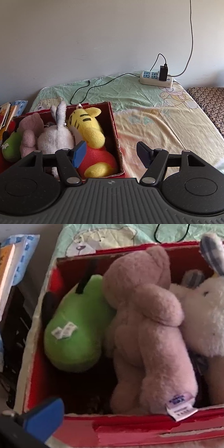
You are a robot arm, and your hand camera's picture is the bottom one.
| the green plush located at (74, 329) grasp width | 5.2 centimetres |
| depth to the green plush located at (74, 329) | 21.1 centimetres |
